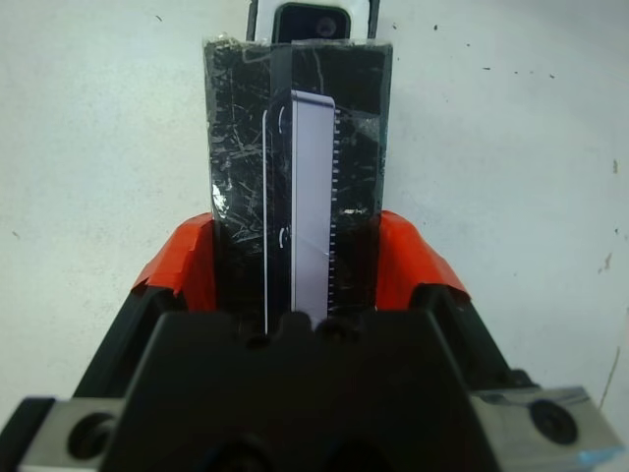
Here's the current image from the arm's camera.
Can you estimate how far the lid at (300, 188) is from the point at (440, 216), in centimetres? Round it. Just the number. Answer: 9
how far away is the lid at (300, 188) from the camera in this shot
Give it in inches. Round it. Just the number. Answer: 4
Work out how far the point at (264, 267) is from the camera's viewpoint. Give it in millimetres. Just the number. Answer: 107
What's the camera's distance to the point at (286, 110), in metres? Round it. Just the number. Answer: 0.09
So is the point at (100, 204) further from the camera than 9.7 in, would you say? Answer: no
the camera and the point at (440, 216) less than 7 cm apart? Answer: no
